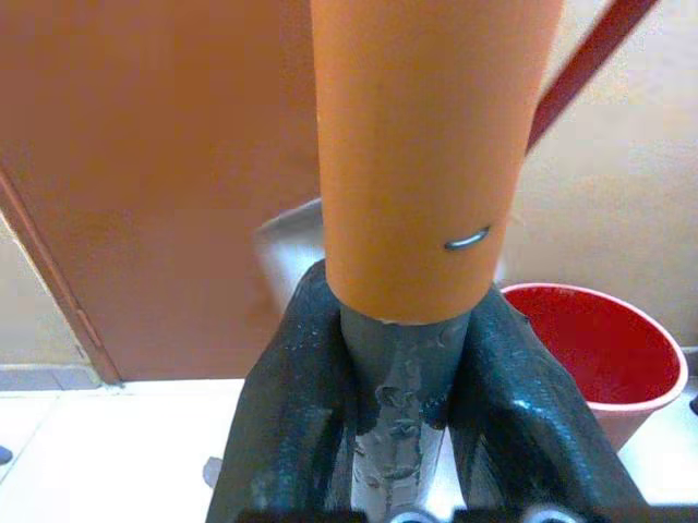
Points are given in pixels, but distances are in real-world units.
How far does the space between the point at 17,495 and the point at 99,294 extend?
0.392 m

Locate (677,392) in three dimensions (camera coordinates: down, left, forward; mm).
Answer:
(187, -458, 624)

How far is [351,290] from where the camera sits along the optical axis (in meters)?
0.061

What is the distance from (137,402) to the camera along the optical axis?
3.127 ft

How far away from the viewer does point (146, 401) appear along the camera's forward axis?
95.5 centimetres

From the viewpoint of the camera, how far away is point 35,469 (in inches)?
33.39

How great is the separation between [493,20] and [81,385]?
1171mm

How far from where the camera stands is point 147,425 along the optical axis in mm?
911

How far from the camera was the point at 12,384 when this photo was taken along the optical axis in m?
0.981

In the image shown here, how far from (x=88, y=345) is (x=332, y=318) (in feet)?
3.372

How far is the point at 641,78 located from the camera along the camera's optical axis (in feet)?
2.018

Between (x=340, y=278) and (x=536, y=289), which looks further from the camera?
(x=536, y=289)

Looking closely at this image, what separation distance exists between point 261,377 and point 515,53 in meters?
0.054

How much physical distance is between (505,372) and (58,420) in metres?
1.126

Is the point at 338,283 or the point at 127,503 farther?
the point at 127,503

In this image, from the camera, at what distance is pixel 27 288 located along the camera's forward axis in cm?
85.1

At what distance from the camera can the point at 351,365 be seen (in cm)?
7.0

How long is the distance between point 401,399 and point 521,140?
0.043 m

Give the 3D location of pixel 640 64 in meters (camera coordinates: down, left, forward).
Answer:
(-0.271, -0.393, 0.604)

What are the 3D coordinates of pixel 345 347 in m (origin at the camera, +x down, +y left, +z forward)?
(0.013, 0.001, 0.069)
